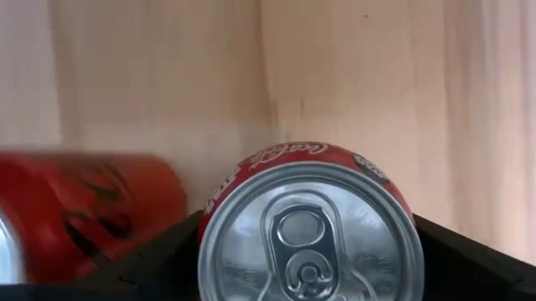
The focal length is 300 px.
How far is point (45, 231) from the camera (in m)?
0.080
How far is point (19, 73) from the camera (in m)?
0.201
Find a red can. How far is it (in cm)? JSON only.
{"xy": [75, 206], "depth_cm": 9.3}
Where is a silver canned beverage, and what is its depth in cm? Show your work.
Position in the image: (310, 260)
Edges: (200, 237), (417, 239)
Span in the image = sqrt((417 - 200)^2 + (239 - 237)^2) = 217 px
True span: about 5.6 cm
Distance from the camera = focal length * true span / span in the image = 300 * 5.6 / 217 = 7.7 cm
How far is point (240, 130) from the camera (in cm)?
19.8
